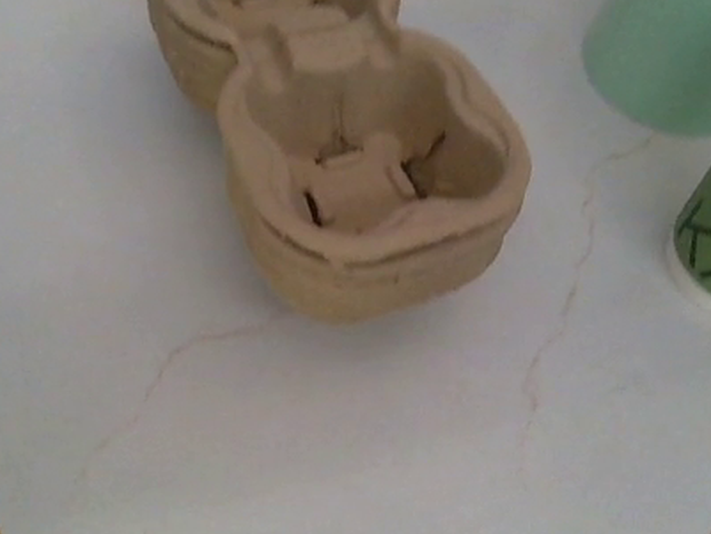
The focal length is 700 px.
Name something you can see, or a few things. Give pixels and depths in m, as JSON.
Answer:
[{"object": "brown pulp carrier", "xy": [343, 151], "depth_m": 0.306}]

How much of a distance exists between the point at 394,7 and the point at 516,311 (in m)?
0.148

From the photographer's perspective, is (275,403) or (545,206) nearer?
(275,403)

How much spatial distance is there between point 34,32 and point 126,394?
8.87 inches

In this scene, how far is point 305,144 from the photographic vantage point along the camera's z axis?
29.6 cm

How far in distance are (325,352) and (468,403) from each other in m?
0.067

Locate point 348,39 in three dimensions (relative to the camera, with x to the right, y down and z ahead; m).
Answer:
(-0.003, -0.091, 0.284)

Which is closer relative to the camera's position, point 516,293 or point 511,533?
point 511,533

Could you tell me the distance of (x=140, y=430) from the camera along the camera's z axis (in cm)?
28.1

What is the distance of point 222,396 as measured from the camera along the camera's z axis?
29.2cm

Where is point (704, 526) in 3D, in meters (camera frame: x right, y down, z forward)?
(0.146, 0.108, 0.288)

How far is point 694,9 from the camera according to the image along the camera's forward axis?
1.143ft

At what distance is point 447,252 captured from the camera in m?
0.248

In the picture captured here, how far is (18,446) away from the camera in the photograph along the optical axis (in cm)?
27.1

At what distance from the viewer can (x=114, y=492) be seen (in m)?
0.267

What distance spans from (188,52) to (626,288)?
0.233 metres

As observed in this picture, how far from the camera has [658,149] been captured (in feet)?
1.304

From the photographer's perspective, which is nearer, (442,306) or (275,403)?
(275,403)
